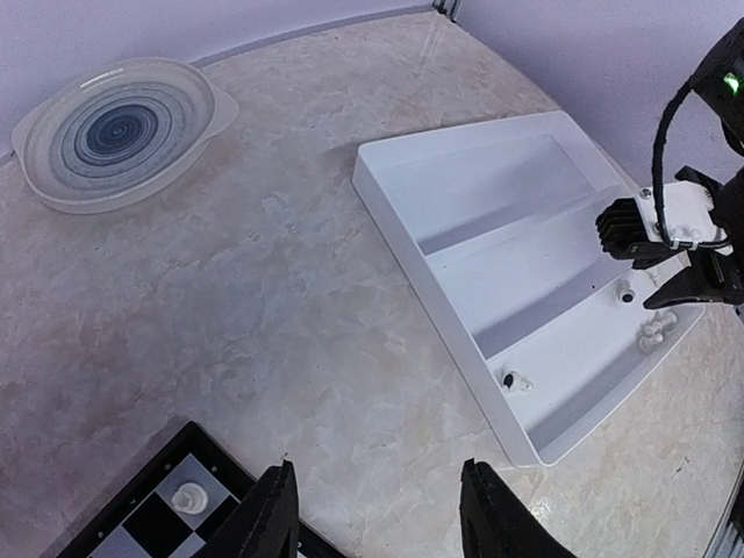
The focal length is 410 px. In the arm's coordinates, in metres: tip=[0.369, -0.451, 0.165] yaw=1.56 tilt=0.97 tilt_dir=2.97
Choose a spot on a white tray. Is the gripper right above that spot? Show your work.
White tray: at (484, 208)
Going straight down, the gripper lands at: (322, 484)
Error right in the image ≈ 0.134 m
Error up in the image ≈ 0.220 m
Image right, in the arm's axes = (cos(yaw), sin(yaw)) = (cos(1.56), sin(1.56)) = (0.011, 1.000)
Image up, in the arm's axes = (-sin(yaw), cos(yaw)) = (-1.000, 0.011)
Move = error right * image right + error up * image up = 0.134 * (0.011, 1.000) + 0.220 * (-1.000, 0.011) = (-0.219, 0.136) m
Goal = tip + move = (0.369, -0.451) + (-0.219, 0.136) = (0.150, -0.315) m
Length of the move = sqrt((-0.219)^2 + 0.136^2) = 0.258 m
Lined up (within 0.02 m)? 0.258 >= 0.02, so no
